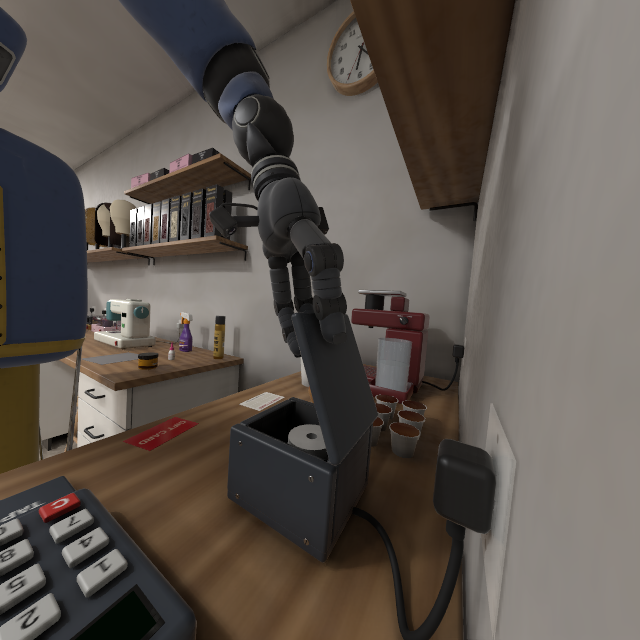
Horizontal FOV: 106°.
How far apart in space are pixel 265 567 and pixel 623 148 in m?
0.298

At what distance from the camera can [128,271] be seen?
6.613ft

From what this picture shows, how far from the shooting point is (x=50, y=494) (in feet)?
0.782

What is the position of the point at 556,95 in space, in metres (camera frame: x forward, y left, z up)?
(0.093, -0.093, 0.088)

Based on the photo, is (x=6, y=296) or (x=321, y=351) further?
(x=6, y=296)

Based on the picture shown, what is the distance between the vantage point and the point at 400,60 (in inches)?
13.56

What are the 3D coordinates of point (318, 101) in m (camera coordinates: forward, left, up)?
(1.074, 0.007, 0.988)

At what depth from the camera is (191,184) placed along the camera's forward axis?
140.0 centimetres

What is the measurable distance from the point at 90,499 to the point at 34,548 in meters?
0.043

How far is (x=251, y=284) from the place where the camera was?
1295 millimetres

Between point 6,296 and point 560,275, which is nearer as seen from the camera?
point 560,275

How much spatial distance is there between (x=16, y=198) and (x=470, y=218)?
1160 millimetres

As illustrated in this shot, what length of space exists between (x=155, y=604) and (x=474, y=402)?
1.028 ft

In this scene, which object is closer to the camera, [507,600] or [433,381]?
[507,600]

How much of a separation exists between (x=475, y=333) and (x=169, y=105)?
2375 millimetres

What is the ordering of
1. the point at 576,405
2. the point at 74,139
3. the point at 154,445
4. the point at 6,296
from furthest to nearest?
1. the point at 74,139
2. the point at 6,296
3. the point at 154,445
4. the point at 576,405

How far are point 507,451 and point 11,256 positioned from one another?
2.628 feet

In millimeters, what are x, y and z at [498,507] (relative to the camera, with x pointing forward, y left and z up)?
(113, -85, -89)

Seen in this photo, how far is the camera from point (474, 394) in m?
0.280

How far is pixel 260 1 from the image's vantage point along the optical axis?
1.049 m

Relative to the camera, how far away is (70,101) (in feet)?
5.535

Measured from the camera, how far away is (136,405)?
0.905m

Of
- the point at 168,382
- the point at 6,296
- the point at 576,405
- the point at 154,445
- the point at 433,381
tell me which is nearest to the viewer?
the point at 576,405
